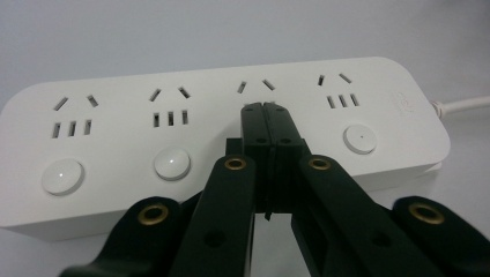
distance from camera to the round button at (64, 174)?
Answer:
9.8 cm
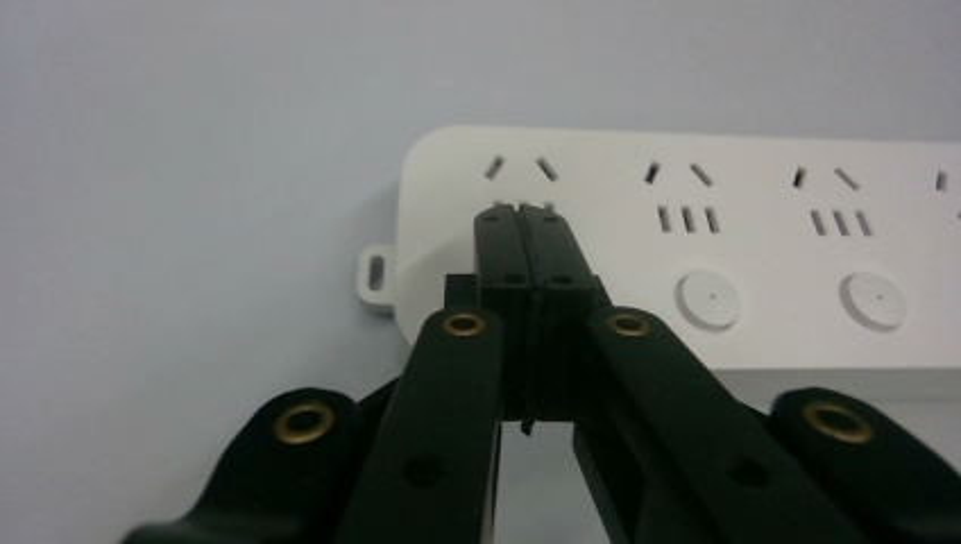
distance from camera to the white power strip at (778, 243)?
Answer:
12.6 cm
